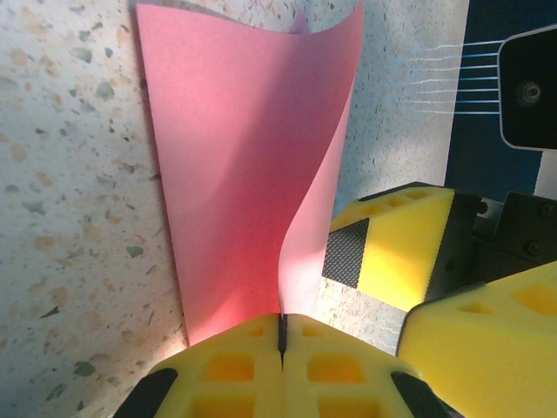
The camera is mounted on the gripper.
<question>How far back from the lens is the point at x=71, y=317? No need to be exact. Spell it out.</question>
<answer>sixty-eight millimetres</answer>
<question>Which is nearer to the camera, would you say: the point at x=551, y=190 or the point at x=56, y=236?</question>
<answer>the point at x=56, y=236</answer>
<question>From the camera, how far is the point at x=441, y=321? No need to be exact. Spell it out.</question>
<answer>seventy-three millimetres</answer>
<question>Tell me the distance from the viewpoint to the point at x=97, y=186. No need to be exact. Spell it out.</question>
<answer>sixty-nine millimetres</answer>
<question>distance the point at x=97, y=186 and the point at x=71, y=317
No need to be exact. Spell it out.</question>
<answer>twenty-seven millimetres</answer>
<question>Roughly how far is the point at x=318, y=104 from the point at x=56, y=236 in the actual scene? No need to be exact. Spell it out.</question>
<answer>seventy-nine millimetres</answer>
